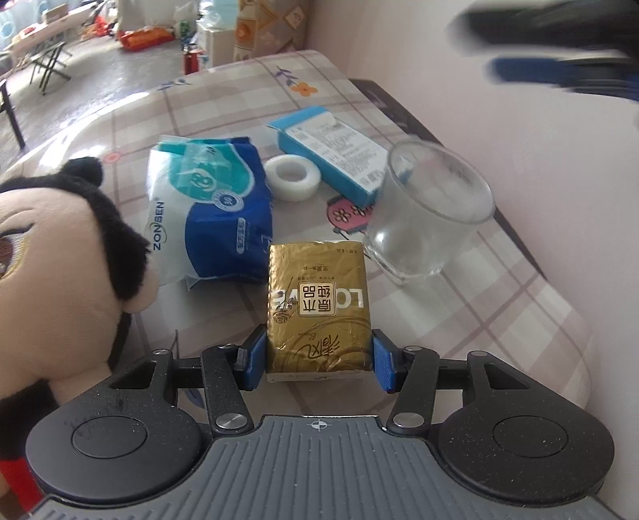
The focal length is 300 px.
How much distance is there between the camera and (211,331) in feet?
0.545

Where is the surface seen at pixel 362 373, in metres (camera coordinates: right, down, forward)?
(0.017, 0.045, 0.117)

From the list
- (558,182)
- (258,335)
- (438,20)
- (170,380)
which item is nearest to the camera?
(170,380)

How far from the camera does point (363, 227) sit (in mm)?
231

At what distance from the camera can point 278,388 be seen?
155 millimetres

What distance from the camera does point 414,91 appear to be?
0.484 m

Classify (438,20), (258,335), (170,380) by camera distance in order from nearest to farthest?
(170,380) < (258,335) < (438,20)

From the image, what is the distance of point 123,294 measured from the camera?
0.378 ft

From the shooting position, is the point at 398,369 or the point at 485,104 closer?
the point at 398,369

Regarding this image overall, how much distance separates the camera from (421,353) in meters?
0.094

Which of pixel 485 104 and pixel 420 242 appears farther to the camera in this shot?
pixel 485 104

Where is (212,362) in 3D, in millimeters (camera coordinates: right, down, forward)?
(-34, 31, 85)

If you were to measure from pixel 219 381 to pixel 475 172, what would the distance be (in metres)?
0.191

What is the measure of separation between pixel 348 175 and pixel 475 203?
0.108 metres

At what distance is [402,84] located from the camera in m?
0.502

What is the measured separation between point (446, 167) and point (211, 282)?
0.169 m

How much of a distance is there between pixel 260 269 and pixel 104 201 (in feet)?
0.329

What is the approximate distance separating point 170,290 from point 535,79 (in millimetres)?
266

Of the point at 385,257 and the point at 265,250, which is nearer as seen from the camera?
the point at 265,250

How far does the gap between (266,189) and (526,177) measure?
382mm

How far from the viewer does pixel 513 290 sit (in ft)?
0.716

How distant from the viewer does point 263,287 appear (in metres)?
0.188

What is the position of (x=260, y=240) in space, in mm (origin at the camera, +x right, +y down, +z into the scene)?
(-36, -14, 178)
